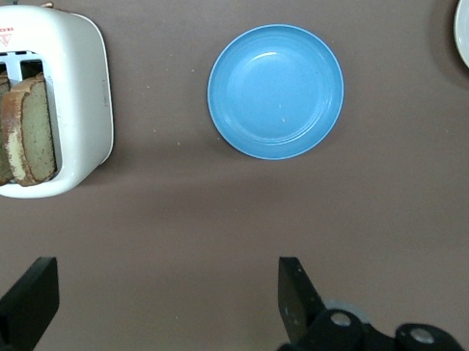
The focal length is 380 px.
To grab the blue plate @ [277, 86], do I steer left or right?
Pretty sure it's right.

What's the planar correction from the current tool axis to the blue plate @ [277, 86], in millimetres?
To line the gripper up with the blue plate @ [277, 86] in its own frame, it should move 136 millimetres right and 83 millimetres up.

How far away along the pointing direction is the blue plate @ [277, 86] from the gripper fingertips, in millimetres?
I'd say 408 millimetres.

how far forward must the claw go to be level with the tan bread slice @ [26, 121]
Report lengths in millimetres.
The tan bread slice @ [26, 121]: 203 millimetres.

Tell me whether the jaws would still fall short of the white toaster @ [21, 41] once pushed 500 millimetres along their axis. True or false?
false

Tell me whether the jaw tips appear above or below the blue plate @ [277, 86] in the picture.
In the picture, the jaw tips are below the blue plate @ [277, 86].

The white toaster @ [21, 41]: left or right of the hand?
Left, as far as I can tell.

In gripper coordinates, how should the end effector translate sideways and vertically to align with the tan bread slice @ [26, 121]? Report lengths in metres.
The alignment correction needed for the tan bread slice @ [26, 121] in the gripper's frame is 0.152 metres left and 0.046 metres up.

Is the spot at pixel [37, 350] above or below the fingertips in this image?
In the image, the spot at pixel [37, 350] is below the fingertips.

